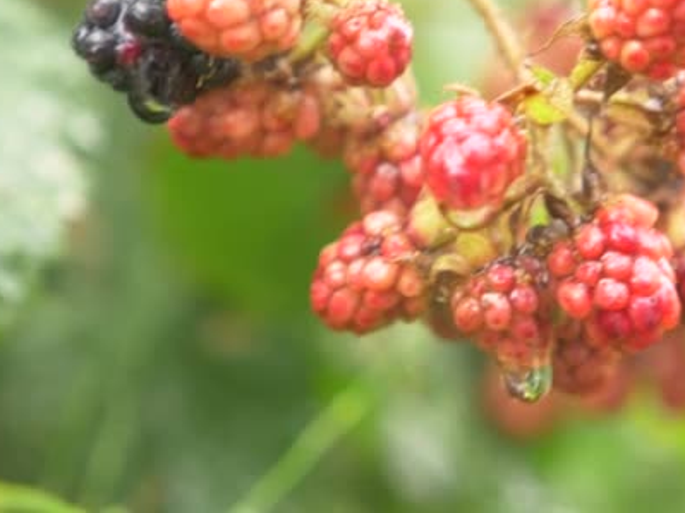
If you measured the red unripe berry cluster near 244,120 with a tape, what would you get along its longest side, in cm? No need to be exact. Say it as you would aloud.
two centimetres

Using depth, how far is the blackberry cluster near 481,172 from the red unripe berry cluster near 244,120, in cm? No need to be exact. Say it as you would aloud.
four centimetres

How far is it from the ripe black blackberry near 146,40 over to the red berry near 617,277, in cm? No need to be exact. Say it as you would aloud.
six centimetres

